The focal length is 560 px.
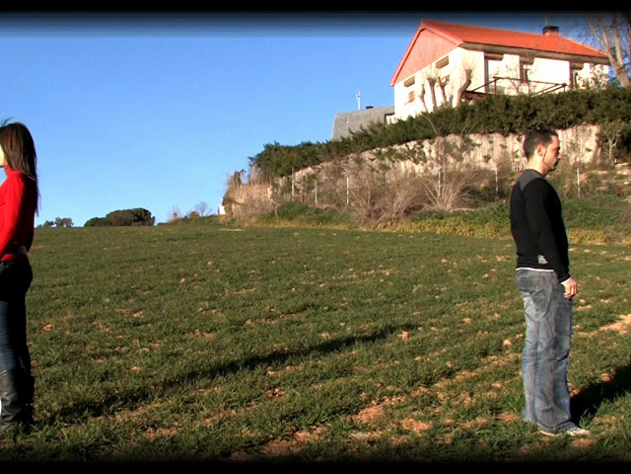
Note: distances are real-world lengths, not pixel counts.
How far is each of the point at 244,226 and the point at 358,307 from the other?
19588 mm

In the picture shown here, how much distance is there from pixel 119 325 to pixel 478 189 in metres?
17.7

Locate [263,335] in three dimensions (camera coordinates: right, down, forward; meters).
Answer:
(-0.61, 1.15, 6.51)

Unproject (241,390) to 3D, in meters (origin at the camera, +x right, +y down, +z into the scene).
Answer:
(-0.61, 1.24, 4.49)

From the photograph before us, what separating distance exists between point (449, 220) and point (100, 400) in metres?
18.0

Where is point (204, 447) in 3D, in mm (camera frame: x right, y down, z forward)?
(-699, 1326, 3470)

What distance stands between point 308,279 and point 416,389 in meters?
6.25

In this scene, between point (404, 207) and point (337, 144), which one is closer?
point (404, 207)

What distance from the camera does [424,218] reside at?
2165cm

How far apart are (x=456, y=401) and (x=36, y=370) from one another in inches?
146

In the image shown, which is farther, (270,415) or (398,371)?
(398,371)

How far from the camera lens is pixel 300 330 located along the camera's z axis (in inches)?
268

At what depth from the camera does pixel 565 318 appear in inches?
149

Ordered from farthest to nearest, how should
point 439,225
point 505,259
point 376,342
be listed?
point 439,225 → point 505,259 → point 376,342

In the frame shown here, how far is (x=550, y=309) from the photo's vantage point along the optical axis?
3.75 m

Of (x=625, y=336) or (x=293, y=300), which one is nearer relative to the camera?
(x=625, y=336)

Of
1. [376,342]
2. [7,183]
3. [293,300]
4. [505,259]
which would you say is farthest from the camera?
[505,259]

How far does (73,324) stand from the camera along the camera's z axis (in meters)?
6.94

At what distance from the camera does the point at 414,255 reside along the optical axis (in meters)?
14.3

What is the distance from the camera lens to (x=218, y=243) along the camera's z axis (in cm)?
1731

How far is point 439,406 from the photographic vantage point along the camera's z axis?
430cm

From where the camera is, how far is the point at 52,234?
20.6 m

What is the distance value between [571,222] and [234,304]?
13.8m
